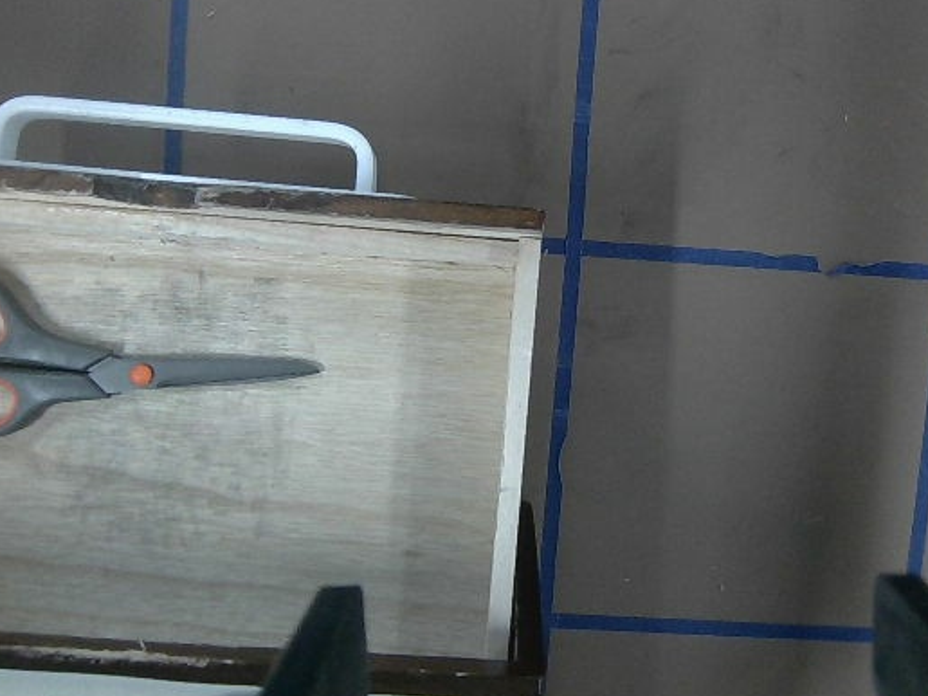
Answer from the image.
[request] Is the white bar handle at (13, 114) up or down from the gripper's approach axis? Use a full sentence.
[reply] In the tool frame, the vertical direction toward the white bar handle at (13, 114) is up.
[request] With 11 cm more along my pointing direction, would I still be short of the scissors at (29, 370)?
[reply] Yes.
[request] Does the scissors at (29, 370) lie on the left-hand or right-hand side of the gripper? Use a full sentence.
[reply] Relative to the end effector, the scissors at (29, 370) falls on the left.
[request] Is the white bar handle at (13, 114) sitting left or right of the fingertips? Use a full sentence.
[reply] From the hand's current position, the white bar handle at (13, 114) is to the left.
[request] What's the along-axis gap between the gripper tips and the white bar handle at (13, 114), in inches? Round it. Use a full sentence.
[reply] Along the tool axis, the white bar handle at (13, 114) sits beyond the tool tip by 8 in.
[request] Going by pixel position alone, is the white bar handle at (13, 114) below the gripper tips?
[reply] No.
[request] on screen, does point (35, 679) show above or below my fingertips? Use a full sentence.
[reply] In the picture, point (35, 679) is below the fingertips.
